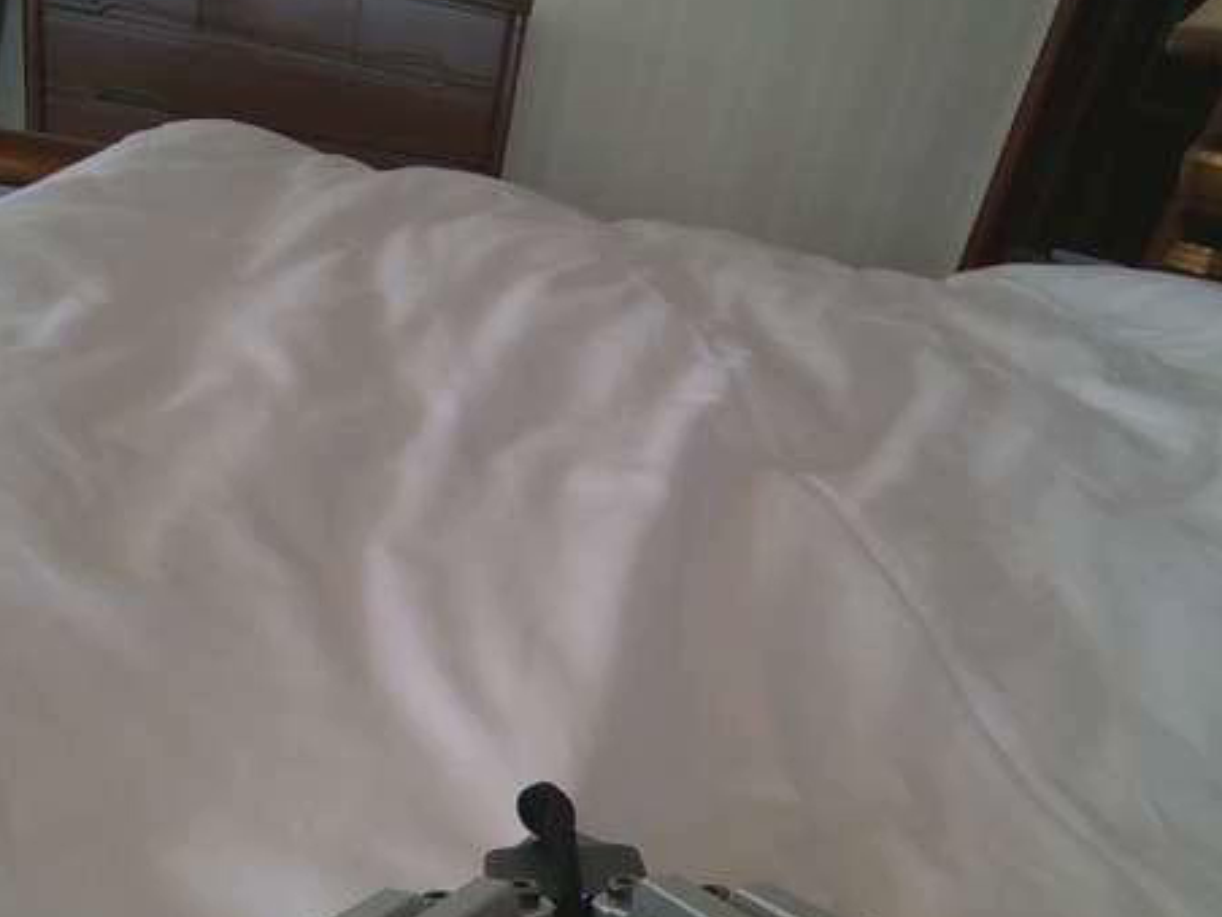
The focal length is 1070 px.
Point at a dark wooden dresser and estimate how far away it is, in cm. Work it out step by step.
Position in the image: (374, 58)
Edge pixels: (28, 32), (518, 70)
Size in pixels = sqrt((518 - 28)^2 + (70 - 32)^2) = 491 px
Actual size ≈ 113.6 cm
Depth = focal length * actual size / size in pixels = 1070 * 113.6 / 491 = 247.6 cm
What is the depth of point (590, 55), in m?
3.002
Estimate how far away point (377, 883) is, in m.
0.243
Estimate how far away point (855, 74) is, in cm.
309.2
